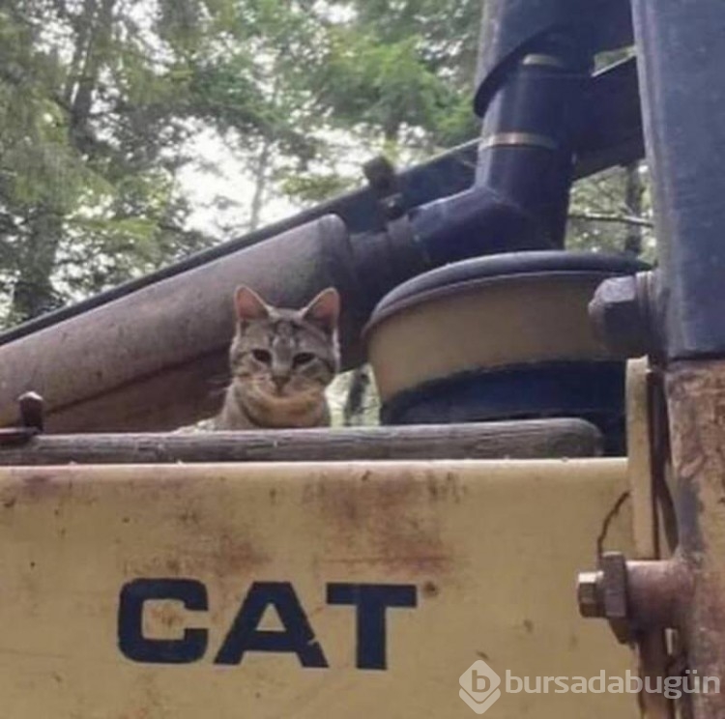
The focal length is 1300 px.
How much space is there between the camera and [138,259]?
27.7 feet

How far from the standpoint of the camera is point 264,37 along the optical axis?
40.8 feet

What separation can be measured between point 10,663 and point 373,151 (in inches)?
354

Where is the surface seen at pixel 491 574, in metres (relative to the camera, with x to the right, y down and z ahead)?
(0.11, 0.19, 1.16)

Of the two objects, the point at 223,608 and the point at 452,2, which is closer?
the point at 223,608

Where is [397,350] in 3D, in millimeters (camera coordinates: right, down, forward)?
(50, -13, 1863)

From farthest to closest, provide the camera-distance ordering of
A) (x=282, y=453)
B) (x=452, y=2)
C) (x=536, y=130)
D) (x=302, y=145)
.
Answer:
(x=302, y=145), (x=452, y=2), (x=536, y=130), (x=282, y=453)

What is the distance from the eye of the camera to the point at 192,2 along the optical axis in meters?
9.23

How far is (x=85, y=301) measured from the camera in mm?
2668

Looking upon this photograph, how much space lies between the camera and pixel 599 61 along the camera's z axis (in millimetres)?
2688

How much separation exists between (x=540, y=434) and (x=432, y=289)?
55cm

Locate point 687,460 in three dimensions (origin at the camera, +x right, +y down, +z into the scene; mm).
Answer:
(207, 64, 830)

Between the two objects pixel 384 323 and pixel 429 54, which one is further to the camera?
pixel 429 54

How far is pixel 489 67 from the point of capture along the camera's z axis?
2396 mm

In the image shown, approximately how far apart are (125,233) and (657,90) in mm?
7743

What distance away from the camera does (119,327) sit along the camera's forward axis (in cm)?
251

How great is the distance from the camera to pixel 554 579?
1143 mm

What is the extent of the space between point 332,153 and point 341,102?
3.29 ft

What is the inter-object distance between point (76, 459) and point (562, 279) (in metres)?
0.68

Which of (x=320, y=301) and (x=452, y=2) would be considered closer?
(x=320, y=301)

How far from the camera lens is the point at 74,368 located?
2.47 m

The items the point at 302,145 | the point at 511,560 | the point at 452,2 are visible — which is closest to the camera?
the point at 511,560

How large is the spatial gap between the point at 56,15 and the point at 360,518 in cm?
801
